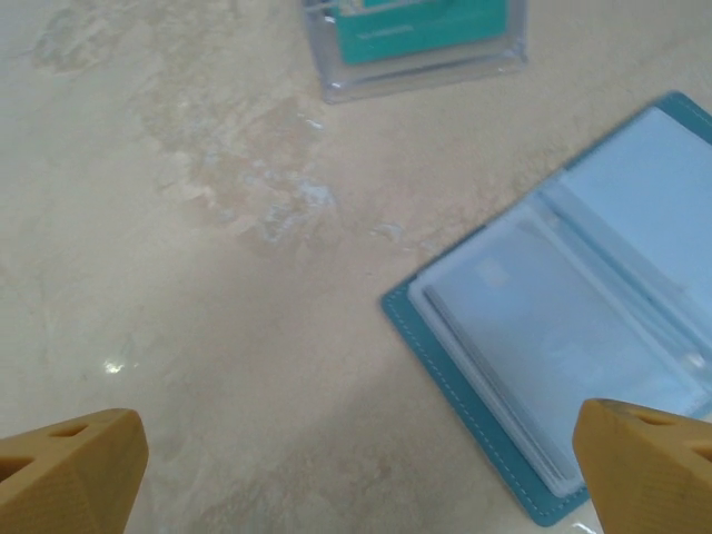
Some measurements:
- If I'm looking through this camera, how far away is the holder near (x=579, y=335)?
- 170 mm
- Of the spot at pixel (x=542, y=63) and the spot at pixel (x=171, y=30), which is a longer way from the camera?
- the spot at pixel (x=171, y=30)
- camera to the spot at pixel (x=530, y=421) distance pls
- 165 mm
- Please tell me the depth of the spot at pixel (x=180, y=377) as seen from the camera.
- 209 mm
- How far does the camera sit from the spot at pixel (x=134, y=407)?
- 210 mm
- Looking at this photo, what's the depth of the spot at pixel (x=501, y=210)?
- 197 mm
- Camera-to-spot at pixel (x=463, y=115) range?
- 217 mm
